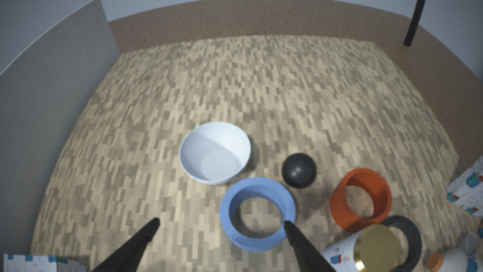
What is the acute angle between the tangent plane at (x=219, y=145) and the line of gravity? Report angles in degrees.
Approximately 39°
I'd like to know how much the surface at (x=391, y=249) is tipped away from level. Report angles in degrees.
Approximately 0°
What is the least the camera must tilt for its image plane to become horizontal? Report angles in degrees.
Approximately 39°
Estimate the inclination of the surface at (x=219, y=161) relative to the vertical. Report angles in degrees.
Approximately 90°
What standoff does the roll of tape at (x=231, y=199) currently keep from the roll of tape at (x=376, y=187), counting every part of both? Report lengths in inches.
Approximately 2.7 inches
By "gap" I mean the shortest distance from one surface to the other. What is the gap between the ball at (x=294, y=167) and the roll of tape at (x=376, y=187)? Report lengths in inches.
Approximately 1.5 inches
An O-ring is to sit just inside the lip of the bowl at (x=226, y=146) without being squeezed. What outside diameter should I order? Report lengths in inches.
Approximately 4.3 inches
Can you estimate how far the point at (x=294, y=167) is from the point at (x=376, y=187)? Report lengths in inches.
Approximately 5.8 inches
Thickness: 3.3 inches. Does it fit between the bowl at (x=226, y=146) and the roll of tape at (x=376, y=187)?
Yes
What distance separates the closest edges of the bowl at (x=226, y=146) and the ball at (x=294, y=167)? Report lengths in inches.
Approximately 2.1 inches
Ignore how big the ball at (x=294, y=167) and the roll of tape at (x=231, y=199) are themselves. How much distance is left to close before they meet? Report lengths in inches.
Approximately 0.7 inches
